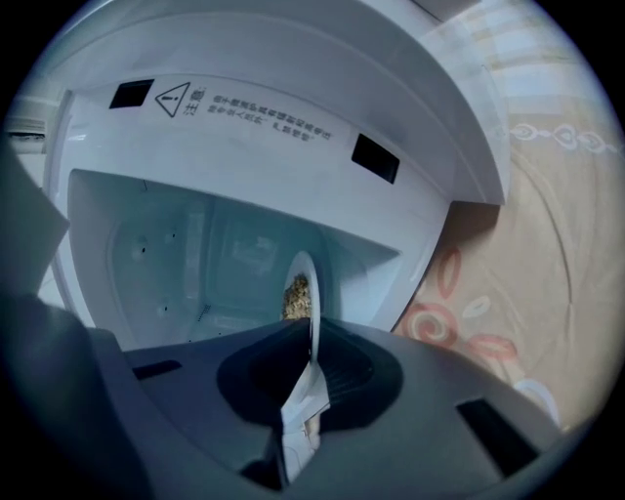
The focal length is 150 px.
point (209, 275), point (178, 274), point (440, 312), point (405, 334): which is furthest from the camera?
point (209, 275)

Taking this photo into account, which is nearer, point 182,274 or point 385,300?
point 385,300

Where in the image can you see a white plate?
[314,295]

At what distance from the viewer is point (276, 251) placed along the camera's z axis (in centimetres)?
28.2

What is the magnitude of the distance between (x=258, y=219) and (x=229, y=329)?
0.809 ft

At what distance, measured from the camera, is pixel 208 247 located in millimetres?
253

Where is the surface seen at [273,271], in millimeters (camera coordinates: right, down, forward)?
(-79, 49, 298)

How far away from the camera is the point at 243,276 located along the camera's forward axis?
293 millimetres

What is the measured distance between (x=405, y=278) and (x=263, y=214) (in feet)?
0.784

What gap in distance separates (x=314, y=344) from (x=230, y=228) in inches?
9.57

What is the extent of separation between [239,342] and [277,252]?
22.6 cm

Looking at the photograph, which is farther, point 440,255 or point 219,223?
point 219,223

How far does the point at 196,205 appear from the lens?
0.671 ft

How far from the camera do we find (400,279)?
0.082 metres

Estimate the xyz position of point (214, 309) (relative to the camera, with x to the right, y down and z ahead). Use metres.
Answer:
(-0.225, 0.140, 0.290)

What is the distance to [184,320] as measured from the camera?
0.204 meters

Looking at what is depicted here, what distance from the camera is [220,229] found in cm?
24.9

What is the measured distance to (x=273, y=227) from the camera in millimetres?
265
